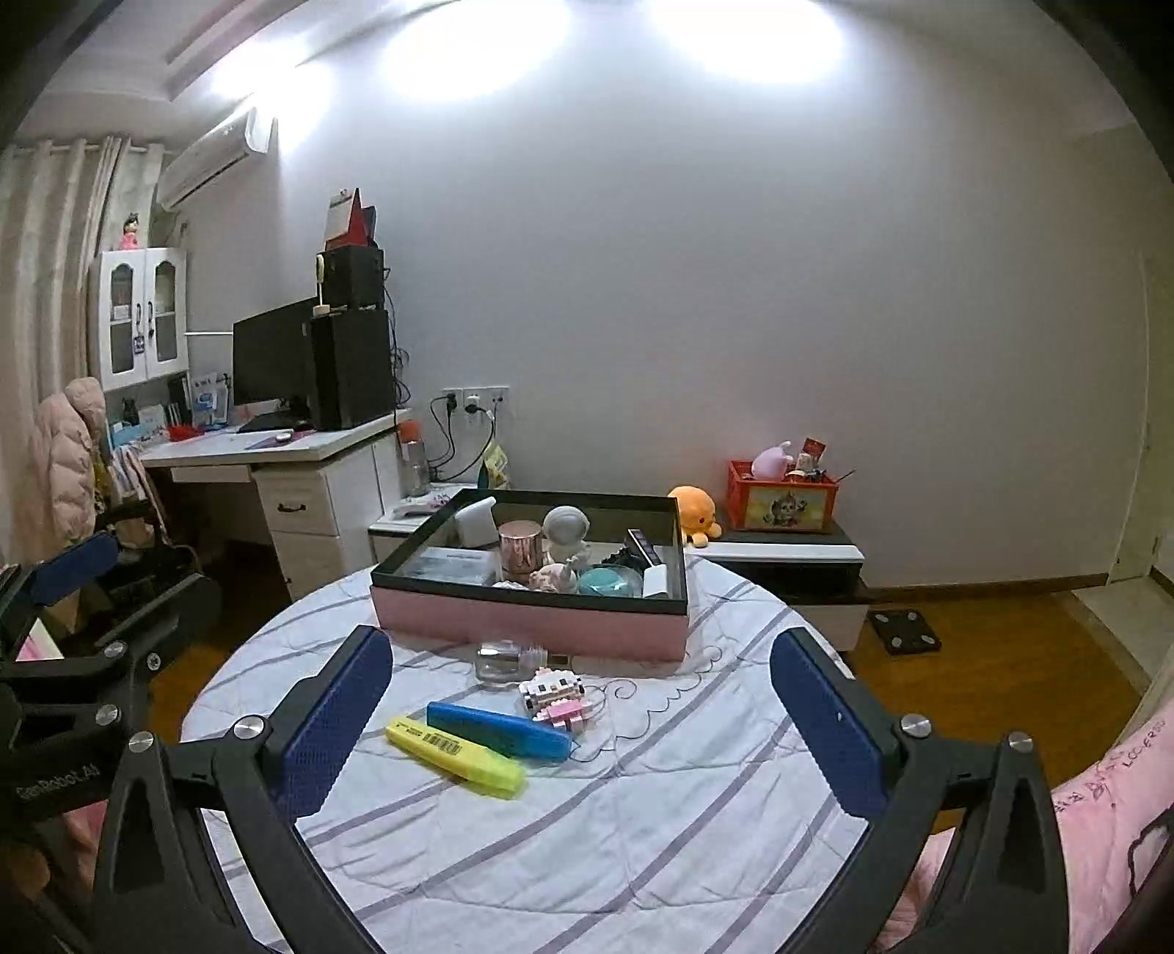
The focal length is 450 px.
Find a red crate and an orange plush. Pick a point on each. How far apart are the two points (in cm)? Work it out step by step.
Red crate: pixel (782, 503), depth ≈ 123.2 cm
Orange plush: pixel (694, 514), depth ≈ 119.7 cm
Gap in the image plane ≈ 28.5 cm
Depth gap = 123.2 - 119.7 = 3.5 cm
Straight-line distance = √(gap in the image plane² + depth gap²) = √(28.5² + 3.5²) = 28.7 cm
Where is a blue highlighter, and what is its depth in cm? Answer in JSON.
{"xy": [500, 729], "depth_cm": 26.4}
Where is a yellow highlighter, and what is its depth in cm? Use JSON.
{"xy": [456, 754], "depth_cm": 24.5}
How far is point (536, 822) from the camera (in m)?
0.21
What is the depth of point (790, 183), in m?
1.07
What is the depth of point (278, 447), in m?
1.09
